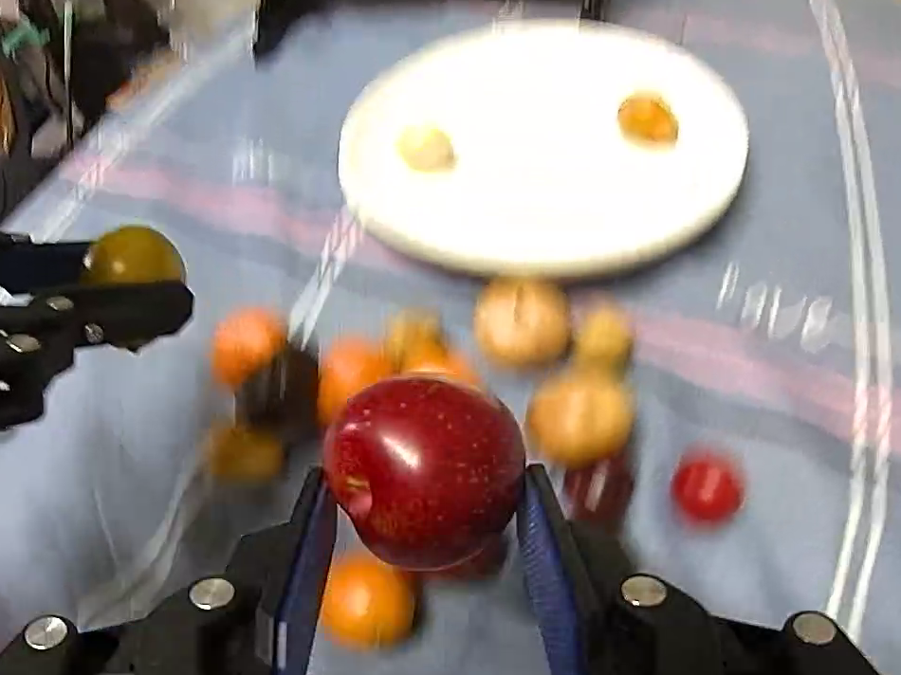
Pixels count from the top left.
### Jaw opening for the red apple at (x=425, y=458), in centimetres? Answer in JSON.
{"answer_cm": 3.6}

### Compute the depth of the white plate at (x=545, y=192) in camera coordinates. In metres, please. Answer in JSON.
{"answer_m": 0.341}

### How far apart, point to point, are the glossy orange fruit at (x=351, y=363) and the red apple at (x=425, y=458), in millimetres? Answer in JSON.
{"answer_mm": 160}

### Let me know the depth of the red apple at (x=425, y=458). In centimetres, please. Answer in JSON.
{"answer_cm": 10.2}

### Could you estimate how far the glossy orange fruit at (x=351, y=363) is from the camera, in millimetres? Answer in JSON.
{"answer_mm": 258}

